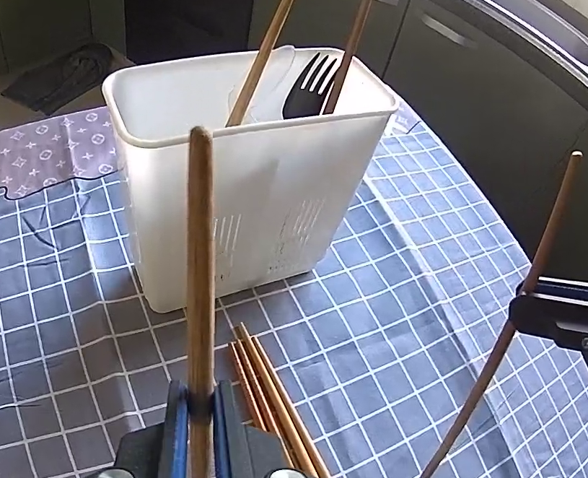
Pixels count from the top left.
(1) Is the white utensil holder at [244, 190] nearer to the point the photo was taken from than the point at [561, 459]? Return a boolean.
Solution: True
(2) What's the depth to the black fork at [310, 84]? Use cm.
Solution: 26.0 centimetres
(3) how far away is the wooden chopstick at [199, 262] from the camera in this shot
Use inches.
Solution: 4.2 inches
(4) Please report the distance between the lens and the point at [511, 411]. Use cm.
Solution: 31.0 centimetres
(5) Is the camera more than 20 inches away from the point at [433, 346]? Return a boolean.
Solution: False
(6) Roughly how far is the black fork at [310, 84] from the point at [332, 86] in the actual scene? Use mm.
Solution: 14 millimetres
